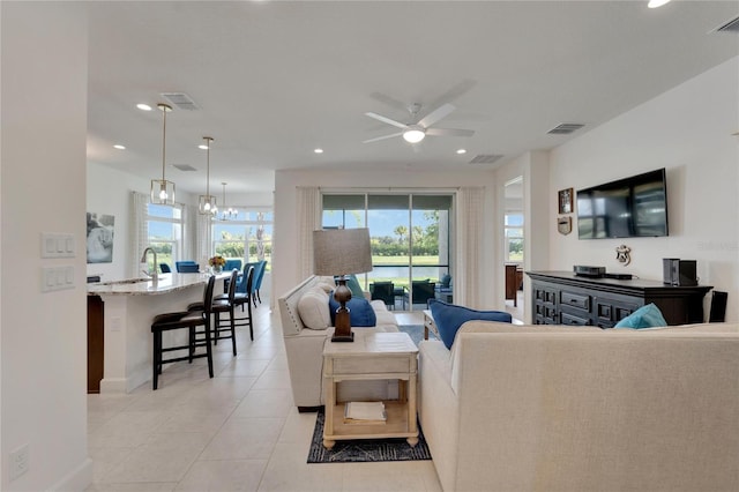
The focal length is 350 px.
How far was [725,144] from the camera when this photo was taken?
2793 millimetres

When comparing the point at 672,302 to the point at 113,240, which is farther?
the point at 113,240

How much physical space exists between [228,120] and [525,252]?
458 cm

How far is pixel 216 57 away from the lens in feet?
8.92

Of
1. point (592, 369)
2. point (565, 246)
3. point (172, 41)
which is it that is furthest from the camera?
point (565, 246)

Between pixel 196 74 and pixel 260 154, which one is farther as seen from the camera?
pixel 260 154

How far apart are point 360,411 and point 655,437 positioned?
1513 millimetres

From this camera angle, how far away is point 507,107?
12.2 ft

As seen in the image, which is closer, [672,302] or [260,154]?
[672,302]

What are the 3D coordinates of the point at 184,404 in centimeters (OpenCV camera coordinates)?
(-146, 125, 278)

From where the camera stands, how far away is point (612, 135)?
13.3 ft

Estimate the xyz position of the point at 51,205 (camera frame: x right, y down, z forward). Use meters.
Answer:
(-1.48, -0.19, 1.64)

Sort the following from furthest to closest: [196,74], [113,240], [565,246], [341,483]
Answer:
[113,240] → [565,246] → [196,74] → [341,483]

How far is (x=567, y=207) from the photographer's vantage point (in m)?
4.84

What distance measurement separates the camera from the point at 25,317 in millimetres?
1512

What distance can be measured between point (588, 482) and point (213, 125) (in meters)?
4.58

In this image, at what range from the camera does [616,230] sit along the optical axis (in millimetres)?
3859

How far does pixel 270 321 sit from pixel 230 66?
4285 mm

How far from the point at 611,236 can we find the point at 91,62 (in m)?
5.18

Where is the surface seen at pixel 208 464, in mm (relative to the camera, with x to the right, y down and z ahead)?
(-922, 1253, 2018)

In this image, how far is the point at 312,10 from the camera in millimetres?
2189

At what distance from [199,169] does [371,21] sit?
535 centimetres

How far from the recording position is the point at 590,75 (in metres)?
3.02
